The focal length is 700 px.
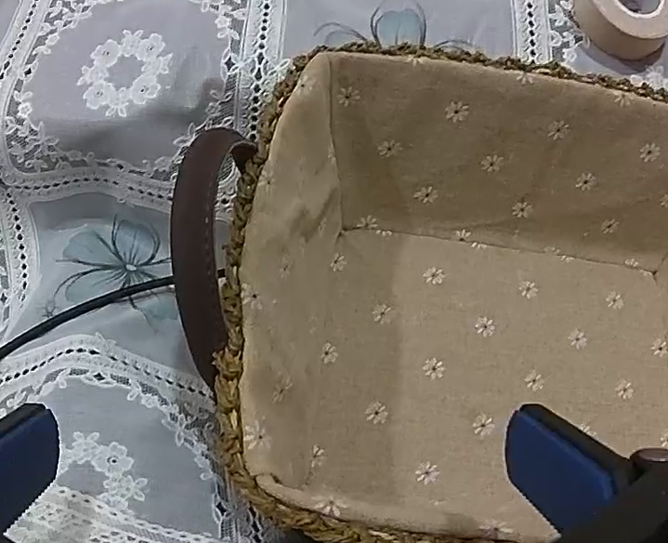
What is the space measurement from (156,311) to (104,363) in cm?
3.9

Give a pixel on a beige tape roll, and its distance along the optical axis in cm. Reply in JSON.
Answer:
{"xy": [625, 2], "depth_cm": 27.4}

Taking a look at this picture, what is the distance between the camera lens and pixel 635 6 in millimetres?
274

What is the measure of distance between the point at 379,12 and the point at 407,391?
160 millimetres

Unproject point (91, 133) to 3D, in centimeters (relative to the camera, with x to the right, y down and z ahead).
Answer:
(-10.2, -5.8, 27.5)

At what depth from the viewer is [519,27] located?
0.930 ft

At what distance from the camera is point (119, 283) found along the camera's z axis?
0.301 m

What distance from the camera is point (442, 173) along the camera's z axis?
285mm

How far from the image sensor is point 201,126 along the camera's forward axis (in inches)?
11.05

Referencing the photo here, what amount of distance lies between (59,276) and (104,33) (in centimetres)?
11.6

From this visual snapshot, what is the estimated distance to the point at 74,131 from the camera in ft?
0.902

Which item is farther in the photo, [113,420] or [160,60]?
[160,60]

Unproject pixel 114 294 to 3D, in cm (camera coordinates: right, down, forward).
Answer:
(-9.6, 1.0, 29.5)

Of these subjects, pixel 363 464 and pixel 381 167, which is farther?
pixel 381 167

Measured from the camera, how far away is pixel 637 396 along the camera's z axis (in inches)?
10.95

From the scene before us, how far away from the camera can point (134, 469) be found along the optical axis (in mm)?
229

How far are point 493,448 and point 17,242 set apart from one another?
0.244 m
